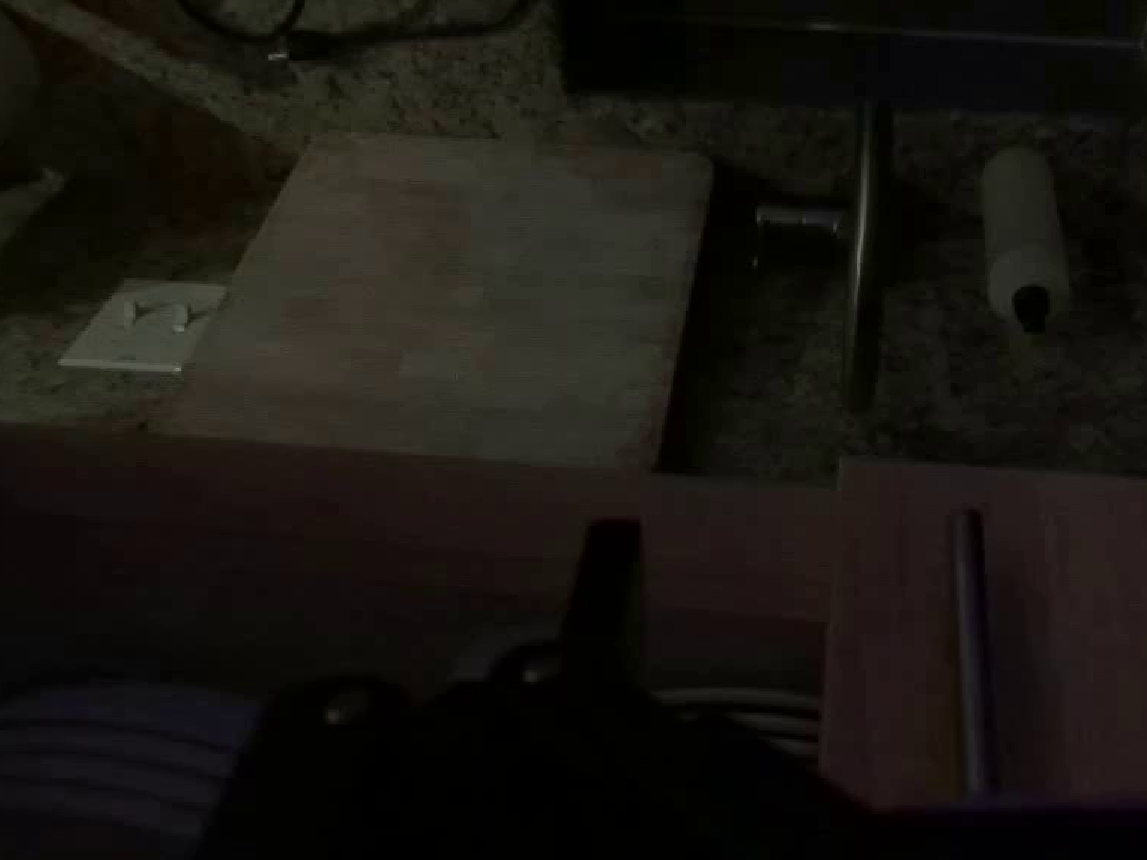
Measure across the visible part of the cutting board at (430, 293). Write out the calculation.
Actual span ≈ 38.7 cm
Edge pixels: (236, 277), (684, 314)
Apparent span = sqrt((684 - 236)^2 + (314 - 277)^2) = 450 px
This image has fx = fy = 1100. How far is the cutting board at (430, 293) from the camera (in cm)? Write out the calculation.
Distance from the camera = focal length * actual span / apparent span = 1100 * 38.7 / 450 = 94.6 cm
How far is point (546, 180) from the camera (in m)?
1.004
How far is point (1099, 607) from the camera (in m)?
0.367
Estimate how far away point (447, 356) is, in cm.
85.4
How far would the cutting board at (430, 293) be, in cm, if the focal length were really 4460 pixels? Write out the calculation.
Distance from the camera = focal length * actual span / apparent span = 4460 * 38.7 / 450 = 383.6 cm
